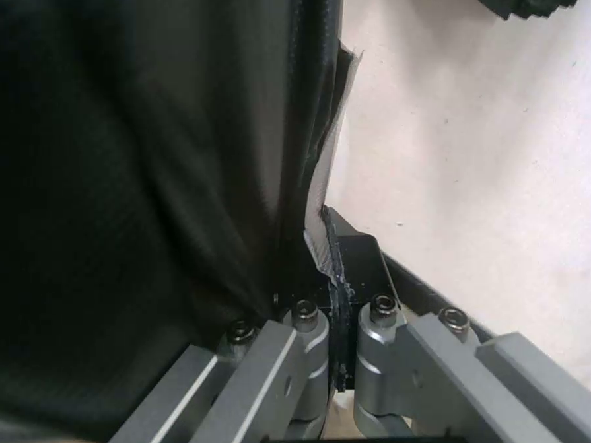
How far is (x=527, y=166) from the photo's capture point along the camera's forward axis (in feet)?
1.302

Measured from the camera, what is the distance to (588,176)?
1.197ft

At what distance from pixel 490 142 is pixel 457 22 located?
0.122 m

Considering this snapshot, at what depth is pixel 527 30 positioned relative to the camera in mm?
342

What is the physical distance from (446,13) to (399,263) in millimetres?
308

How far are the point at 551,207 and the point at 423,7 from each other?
0.815ft

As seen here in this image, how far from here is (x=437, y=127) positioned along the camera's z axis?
1.446 feet

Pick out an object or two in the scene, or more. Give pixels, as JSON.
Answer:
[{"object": "bag", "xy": [142, 185]}]

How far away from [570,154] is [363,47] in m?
0.270

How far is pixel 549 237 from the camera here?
1.362ft

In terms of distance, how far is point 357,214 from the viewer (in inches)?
22.97

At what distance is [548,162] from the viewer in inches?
15.06

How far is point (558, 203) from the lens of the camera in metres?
0.393

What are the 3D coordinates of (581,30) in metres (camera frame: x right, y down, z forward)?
(0.287, -0.144, 0.319)

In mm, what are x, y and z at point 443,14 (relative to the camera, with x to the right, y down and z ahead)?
(178, -187, 382)
